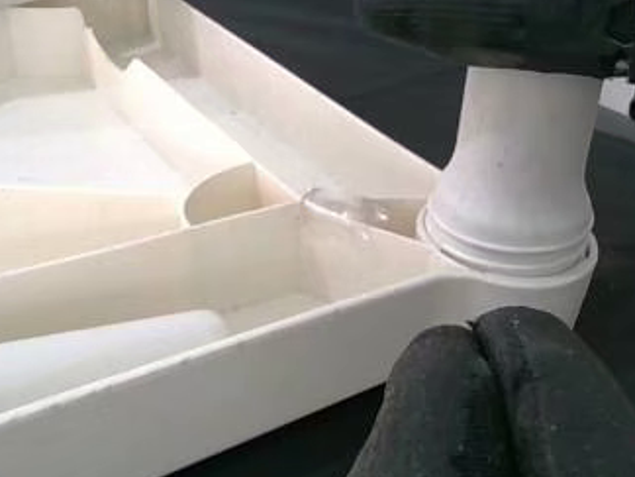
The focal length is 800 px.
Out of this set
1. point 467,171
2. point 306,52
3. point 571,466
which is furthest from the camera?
point 306,52

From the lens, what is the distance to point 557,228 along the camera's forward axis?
0.711 ft

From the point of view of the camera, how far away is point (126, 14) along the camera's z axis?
1.315 ft

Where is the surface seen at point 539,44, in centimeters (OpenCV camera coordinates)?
(5.0, -4.3, 17.5)

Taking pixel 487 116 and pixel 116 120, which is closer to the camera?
pixel 487 116

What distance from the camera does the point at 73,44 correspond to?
390mm

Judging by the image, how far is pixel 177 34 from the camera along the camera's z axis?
0.402 meters

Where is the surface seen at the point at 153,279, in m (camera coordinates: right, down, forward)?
(-0.046, 0.012, 0.240)

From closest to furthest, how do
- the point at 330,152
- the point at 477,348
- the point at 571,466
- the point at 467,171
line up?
the point at 571,466
the point at 477,348
the point at 467,171
the point at 330,152

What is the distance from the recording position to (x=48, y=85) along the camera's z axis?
38.4 centimetres

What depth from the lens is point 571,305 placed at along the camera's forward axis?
0.735 feet

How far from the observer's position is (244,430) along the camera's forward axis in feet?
0.685

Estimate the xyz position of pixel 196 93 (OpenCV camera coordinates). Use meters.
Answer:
(-0.054, -0.067, 0.386)

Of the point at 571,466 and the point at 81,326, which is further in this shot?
the point at 81,326

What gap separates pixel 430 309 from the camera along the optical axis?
0.220 meters

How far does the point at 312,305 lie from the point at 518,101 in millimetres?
101

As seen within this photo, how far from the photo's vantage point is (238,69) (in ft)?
1.215

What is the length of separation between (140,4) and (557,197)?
10.18 inches

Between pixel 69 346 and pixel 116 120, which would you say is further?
pixel 116 120

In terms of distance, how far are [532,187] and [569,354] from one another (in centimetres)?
14.2

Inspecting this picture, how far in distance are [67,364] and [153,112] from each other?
0.534 ft

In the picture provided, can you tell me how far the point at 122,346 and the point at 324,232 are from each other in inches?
2.88

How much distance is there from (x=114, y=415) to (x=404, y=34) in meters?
0.109
